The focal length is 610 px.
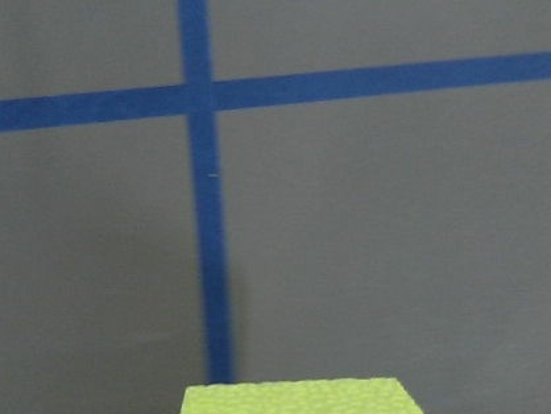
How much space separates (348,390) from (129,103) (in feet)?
0.386

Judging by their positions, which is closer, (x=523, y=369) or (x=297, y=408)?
(x=297, y=408)

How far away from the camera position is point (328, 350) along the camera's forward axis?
23.0 centimetres

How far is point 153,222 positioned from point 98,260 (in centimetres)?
2.3

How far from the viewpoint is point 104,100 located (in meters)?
0.205

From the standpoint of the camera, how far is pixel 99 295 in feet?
0.691

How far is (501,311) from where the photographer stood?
24.4 cm

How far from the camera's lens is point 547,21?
0.774ft

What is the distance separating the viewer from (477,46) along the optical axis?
231 mm

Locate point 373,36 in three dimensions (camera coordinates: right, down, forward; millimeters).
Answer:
(35, -61, 222)

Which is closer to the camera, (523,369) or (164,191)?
(164,191)

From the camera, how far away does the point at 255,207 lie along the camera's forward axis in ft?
0.719

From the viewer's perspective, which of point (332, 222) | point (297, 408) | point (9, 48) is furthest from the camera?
point (332, 222)

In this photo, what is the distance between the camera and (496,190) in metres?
0.238

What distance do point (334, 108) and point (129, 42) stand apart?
0.074 metres

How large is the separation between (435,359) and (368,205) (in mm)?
68

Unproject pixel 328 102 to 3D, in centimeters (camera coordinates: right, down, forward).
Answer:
(1.9, -3.8, 22.1)

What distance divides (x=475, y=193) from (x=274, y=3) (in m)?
0.103

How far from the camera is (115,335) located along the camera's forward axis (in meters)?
0.213

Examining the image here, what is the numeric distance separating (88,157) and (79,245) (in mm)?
30

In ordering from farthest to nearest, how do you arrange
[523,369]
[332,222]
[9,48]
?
[523,369] > [332,222] > [9,48]

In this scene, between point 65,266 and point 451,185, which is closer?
point 65,266

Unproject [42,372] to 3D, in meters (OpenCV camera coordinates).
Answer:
(-0.081, 0.057, 0.209)
